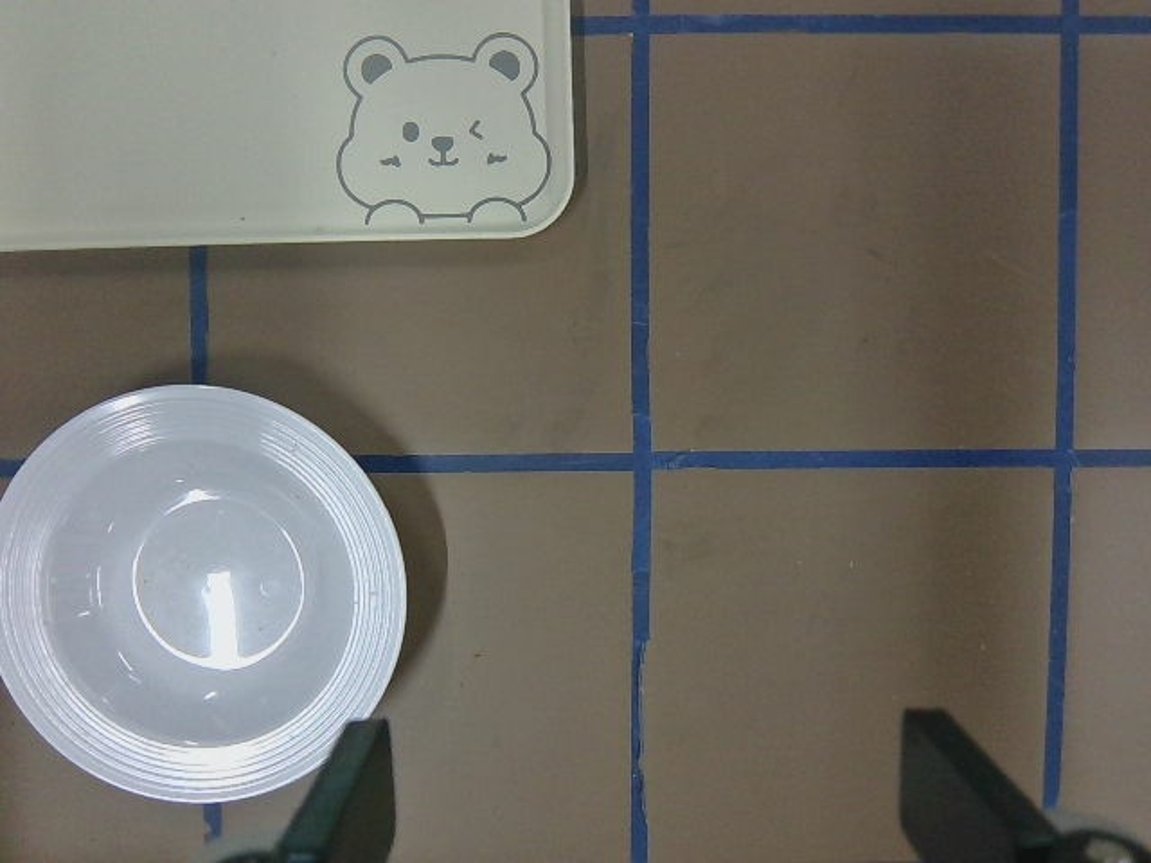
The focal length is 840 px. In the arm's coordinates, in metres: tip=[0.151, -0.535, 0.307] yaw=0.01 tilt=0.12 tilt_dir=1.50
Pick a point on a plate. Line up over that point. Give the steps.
Plate: pixel (202, 565)
Where the gripper would land: (598, 538)
Offset right in the image ≈ -0.222 m
Offset up in the image ≈ -0.011 m
Image right, in the arm's axes = (cos(yaw), sin(yaw)) = (cos(0.01), sin(0.01)) = (1.000, 0.010)
Image up, in the arm's axes = (-sin(yaw), cos(yaw)) = (-0.010, 1.000)
Move = offset right · image right + offset up · image up = -0.222 · (1.000, 0.010) + (-0.011) · (-0.010, 1.000) = (-0.222, -0.013) m
Goal = tip + move = (0.151, -0.535) + (-0.222, -0.013) = (-0.071, -0.548) m
Length of the move = √((-0.222)² + (-0.013)²) = 0.222 m
Already lined up (within 0.02 m)? 0.222 ≥ 0.02, so no
